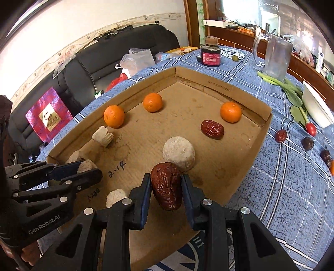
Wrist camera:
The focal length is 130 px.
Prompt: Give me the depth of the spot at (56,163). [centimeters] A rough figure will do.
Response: 16 centimeters.

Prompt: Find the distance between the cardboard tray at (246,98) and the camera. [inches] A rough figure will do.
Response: 6 inches.

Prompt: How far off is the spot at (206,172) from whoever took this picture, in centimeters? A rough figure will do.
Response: 14 centimeters.

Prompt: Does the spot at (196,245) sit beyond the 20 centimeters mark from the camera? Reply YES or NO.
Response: NO.

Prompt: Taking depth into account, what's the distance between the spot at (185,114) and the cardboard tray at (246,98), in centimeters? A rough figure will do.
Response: 10 centimeters.

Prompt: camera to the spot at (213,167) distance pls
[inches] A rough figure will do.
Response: 6 inches.

